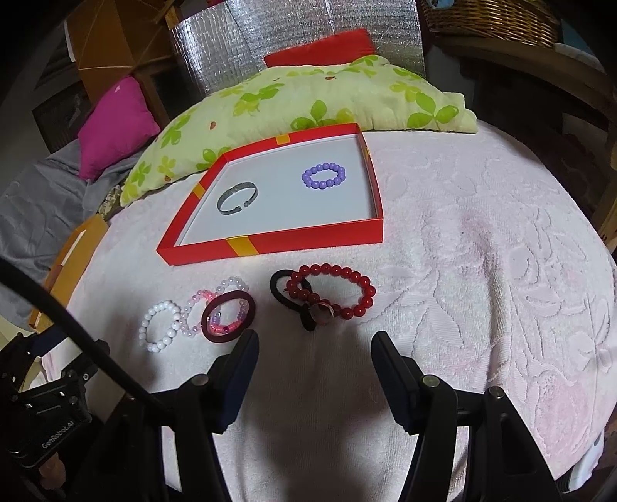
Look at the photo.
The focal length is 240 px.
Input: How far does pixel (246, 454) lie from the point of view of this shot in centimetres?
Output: 13
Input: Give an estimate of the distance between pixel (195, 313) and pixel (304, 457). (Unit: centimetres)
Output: 17
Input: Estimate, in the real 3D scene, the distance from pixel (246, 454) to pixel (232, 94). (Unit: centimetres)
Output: 63
